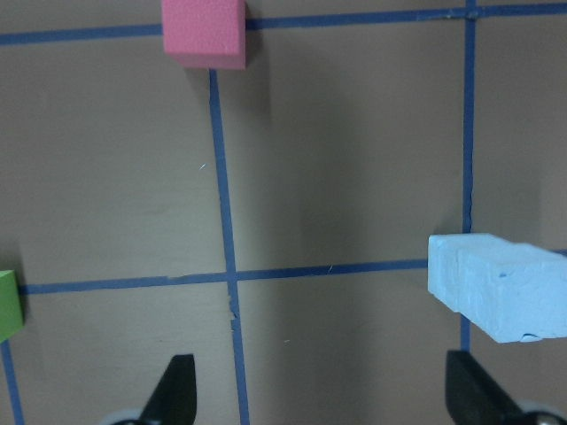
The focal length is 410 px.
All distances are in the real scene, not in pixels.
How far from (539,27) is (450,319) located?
0.297 meters

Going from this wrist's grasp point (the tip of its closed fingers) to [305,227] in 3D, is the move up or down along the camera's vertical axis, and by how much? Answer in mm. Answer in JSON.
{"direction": "up", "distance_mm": 45}

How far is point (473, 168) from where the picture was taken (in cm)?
40.6

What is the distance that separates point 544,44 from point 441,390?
0.365m

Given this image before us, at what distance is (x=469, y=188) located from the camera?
40.9 centimetres

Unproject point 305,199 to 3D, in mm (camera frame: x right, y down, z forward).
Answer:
(19, -14, 406)

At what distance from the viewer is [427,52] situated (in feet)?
1.266

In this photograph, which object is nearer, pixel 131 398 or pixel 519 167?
pixel 519 167

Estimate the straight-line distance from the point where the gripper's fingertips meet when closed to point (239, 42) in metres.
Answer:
0.260

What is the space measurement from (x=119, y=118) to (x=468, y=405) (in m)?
0.370

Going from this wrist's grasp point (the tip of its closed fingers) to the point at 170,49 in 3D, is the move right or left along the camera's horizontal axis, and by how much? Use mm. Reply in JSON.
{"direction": "left", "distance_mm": 103}

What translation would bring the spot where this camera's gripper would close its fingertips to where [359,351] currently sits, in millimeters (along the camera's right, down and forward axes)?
(65, 88, 273)

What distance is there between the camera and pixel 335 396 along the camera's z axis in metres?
0.441

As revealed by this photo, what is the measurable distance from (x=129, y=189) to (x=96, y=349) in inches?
6.77

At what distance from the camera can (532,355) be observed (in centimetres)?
44.0

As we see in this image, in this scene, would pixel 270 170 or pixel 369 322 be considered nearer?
pixel 270 170

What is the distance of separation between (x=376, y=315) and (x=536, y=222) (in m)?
0.187

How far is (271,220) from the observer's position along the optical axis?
1.341ft

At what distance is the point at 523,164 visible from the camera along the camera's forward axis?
15.98 inches

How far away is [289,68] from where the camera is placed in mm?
385

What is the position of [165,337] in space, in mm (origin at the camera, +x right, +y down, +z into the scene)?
(-125, 128, 426)

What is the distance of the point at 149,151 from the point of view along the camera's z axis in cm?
39.5

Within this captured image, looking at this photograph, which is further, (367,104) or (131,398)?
(131,398)

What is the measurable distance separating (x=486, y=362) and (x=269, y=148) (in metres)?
0.324

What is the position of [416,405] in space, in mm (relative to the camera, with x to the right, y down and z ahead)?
(142, 208, 446)
